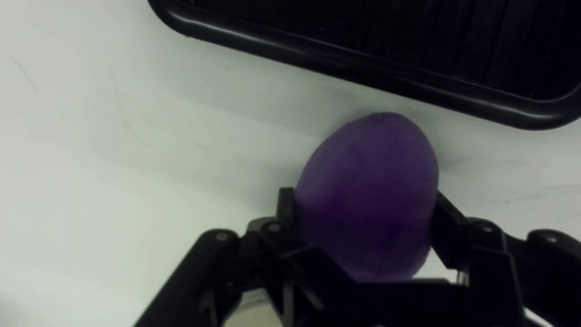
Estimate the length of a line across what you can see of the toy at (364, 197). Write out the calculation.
Physical span ≈ 6.1 cm
Edges: (296, 197), (435, 197)
Span in the image = 435 - 296 = 139 px
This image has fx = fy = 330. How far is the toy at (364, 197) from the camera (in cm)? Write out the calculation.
Depth = focal length · physical span / span in the image = 330 · 6.1 / 139 = 14.5 cm
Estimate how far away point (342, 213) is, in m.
0.142
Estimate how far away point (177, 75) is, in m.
0.198
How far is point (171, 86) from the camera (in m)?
0.198
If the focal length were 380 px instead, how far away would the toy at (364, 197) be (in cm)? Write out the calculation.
Depth = focal length · physical span / span in the image = 380 · 6.1 / 139 = 16.7 cm
